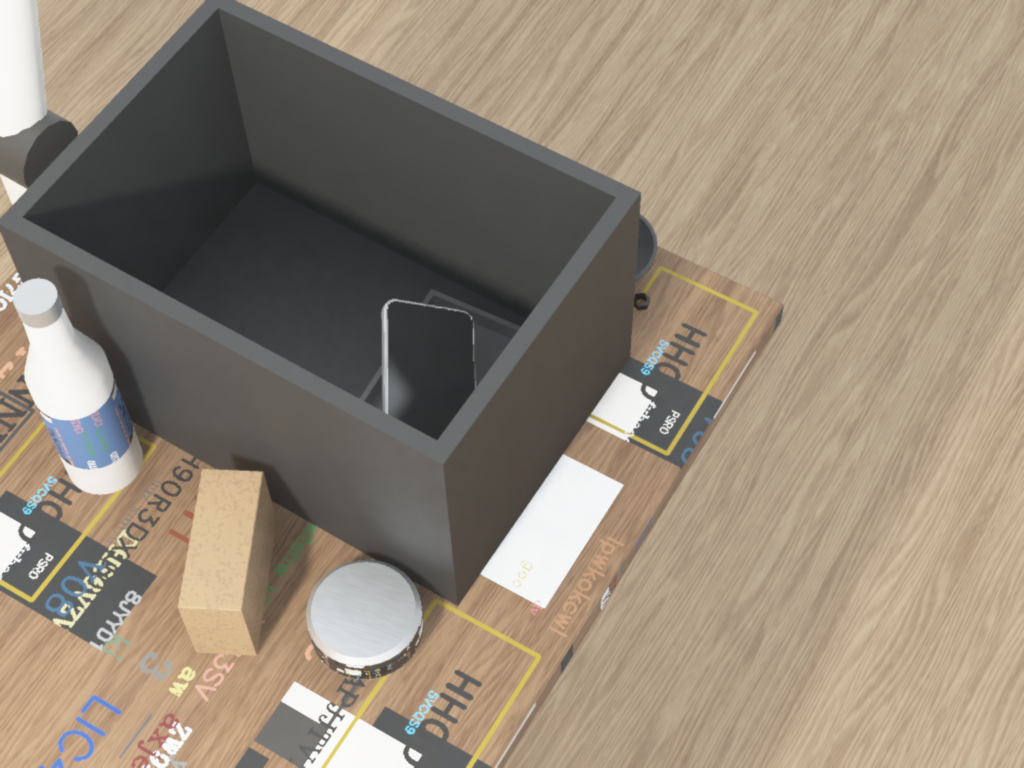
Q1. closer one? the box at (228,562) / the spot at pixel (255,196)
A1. the box at (228,562)

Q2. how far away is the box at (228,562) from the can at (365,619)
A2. approx. 0.11 m

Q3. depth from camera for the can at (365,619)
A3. approx. 1.34 m

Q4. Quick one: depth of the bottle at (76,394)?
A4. approx. 1.32 m

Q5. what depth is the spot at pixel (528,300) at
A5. approx. 1.49 m

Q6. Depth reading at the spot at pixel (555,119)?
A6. approx. 2.71 m

